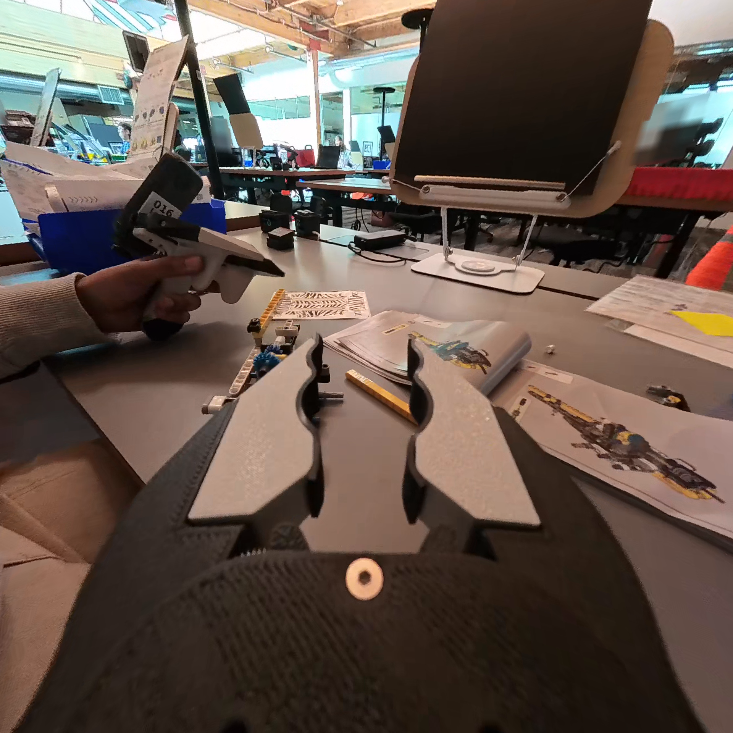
What's the depth of the spot at (436,275) in this frame?
Answer: approx. 23in
Looking at this photo, would you say the spot at (26,517) is nearer to the camera than the spot at (473,484)?
Answer: no
Compute the norm of the vector from the spot at (698,17) to the spot at (627,381).
Answer: approx. 279in
Tell me if the spot at (318,580) is nearer to the camera than 1.1in.
Answer: no
Guess how far the spot at (725,608) is from the lens.
Answer: approx. 6in
In this picture, how far from the camera is the spot at (627,381)?
Answer: approx. 12in
What is the distance between the camera and the spot at (698,17)?
Answer: approx. 157in
